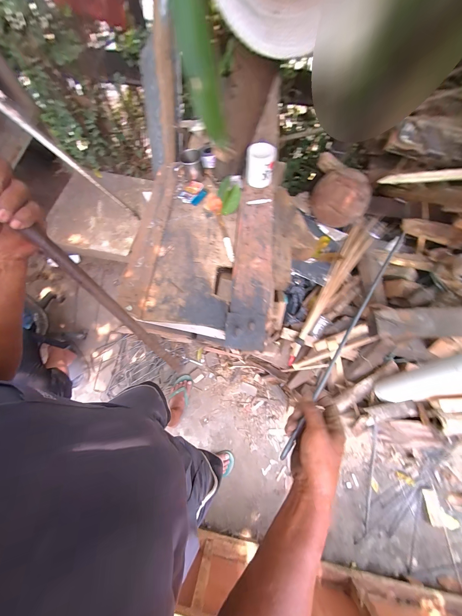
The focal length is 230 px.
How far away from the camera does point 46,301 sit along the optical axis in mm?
1444

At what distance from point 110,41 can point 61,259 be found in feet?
5.584

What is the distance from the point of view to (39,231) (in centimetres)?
30.9

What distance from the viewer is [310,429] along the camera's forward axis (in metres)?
0.336

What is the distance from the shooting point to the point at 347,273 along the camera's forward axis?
0.968m

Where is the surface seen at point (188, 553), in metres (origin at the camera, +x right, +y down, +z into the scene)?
(-0.085, 0.487, 0.450)

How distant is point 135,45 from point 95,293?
4.349ft

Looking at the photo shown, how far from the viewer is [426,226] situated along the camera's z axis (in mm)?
894

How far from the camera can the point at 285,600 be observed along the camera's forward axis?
24.3 cm

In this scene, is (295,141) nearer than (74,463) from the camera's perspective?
No

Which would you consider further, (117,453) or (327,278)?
(327,278)

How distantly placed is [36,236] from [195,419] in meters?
1.169

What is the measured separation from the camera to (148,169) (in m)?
1.717

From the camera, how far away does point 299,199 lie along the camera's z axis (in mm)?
1095

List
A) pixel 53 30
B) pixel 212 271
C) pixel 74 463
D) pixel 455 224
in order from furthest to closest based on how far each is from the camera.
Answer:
pixel 53 30
pixel 455 224
pixel 212 271
pixel 74 463

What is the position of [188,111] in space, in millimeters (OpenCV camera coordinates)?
(-233, -1082, 1252)

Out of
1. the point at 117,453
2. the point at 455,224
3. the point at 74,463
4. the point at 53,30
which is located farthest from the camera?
the point at 53,30

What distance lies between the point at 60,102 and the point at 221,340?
1555mm

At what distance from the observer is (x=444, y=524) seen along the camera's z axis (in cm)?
104.8

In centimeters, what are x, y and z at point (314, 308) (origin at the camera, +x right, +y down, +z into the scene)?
(37.3, 0.2, 101.7)

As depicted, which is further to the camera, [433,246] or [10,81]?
[10,81]

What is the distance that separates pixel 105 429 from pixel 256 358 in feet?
3.259

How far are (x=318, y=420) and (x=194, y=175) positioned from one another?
2.826ft
